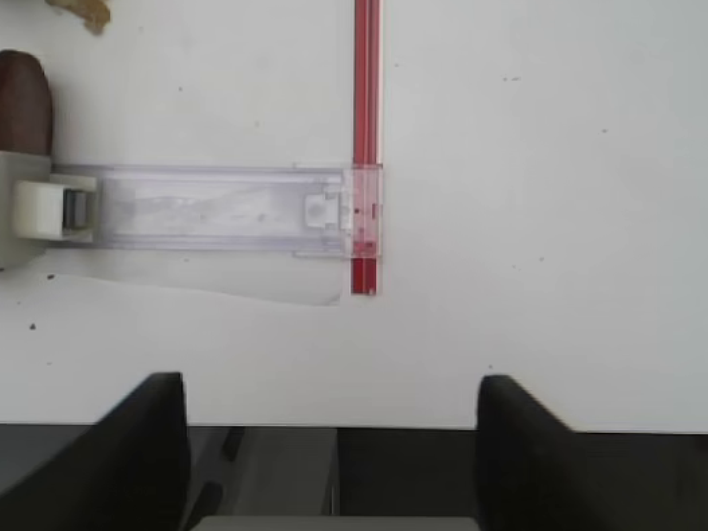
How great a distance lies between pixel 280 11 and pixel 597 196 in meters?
0.149

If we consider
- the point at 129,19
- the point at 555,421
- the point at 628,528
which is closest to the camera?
the point at 628,528

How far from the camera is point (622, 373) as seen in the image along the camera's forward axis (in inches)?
11.07

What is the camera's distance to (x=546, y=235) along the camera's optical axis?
0.274 m

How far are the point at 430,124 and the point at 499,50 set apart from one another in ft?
0.130

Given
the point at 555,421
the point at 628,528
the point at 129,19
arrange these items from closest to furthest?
1. the point at 628,528
2. the point at 555,421
3. the point at 129,19

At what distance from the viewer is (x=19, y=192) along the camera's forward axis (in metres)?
0.221

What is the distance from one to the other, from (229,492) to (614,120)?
0.227m

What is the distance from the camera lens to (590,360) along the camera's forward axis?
280 mm

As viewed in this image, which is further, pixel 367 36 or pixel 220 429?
pixel 220 429

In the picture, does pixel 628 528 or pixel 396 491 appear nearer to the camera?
pixel 628 528

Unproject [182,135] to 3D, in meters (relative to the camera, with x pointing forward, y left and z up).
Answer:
(0.264, 0.070, 0.053)

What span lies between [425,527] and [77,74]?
9.02 inches

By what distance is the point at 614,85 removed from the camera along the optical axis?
267 mm

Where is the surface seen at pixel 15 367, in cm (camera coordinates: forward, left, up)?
(27.3, 14.2, -4.3)

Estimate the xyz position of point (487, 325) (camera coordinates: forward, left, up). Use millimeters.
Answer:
(277, -55, -25)

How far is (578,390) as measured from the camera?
0.923 ft

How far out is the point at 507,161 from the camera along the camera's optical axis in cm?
27.0

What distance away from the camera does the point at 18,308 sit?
27.1 centimetres

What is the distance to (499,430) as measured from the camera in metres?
0.106

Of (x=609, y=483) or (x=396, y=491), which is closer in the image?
(x=609, y=483)

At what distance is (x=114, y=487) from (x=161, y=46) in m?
0.215
